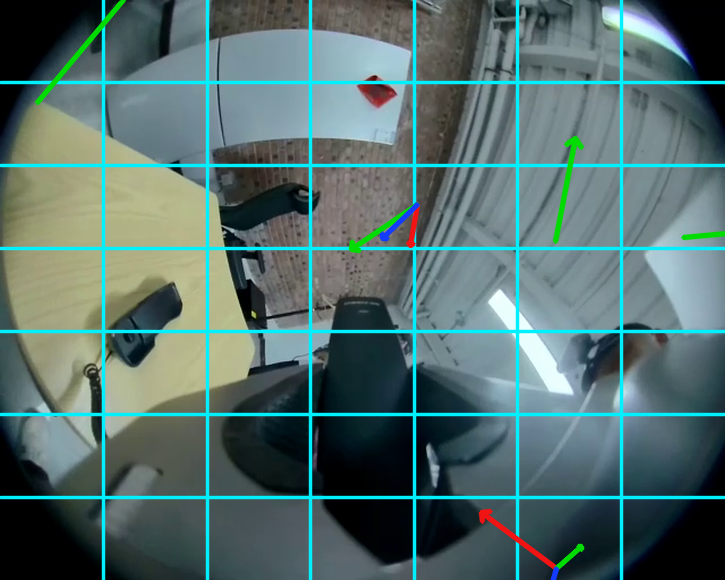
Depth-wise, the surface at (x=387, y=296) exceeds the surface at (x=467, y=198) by 1.5 meters.
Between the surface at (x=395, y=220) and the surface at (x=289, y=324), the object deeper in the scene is the surface at (x=289, y=324).
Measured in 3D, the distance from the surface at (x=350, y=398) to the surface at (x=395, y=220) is 1.9 meters.
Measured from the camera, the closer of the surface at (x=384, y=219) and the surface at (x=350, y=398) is the surface at (x=350, y=398).
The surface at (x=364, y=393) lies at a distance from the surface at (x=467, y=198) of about 1.8 meters.
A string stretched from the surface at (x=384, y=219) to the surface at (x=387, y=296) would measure 1.5 meters.
